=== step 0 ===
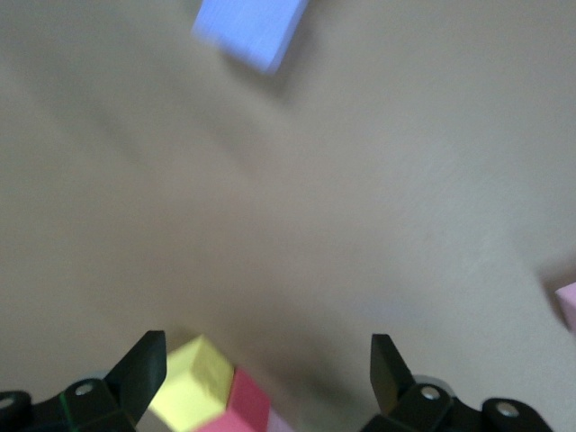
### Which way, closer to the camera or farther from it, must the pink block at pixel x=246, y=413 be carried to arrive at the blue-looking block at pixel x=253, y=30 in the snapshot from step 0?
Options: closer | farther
closer

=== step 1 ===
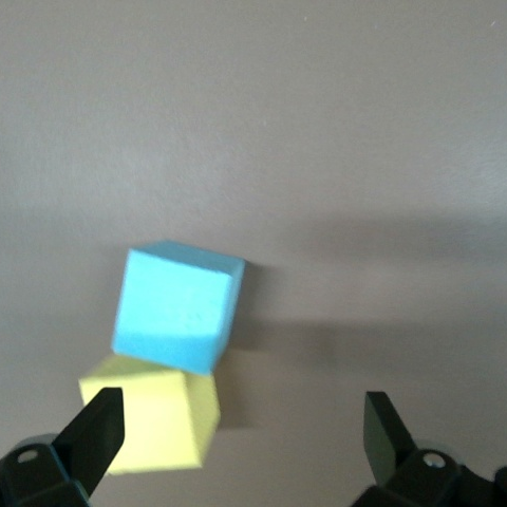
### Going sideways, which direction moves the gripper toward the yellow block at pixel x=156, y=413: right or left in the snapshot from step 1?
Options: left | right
left

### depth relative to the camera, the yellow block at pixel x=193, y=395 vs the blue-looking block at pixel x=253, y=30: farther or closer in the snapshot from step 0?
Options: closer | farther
farther

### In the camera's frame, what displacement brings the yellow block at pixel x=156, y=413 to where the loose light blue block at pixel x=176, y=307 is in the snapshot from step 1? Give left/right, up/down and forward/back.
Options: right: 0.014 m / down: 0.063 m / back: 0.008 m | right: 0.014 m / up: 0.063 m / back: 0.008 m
right: 0.014 m / up: 0.063 m / back: 0.008 m

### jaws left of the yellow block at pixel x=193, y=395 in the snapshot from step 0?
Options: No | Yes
No

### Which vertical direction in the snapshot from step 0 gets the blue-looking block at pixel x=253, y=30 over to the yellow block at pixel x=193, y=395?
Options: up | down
down

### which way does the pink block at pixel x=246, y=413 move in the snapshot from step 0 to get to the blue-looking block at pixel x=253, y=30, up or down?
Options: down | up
up

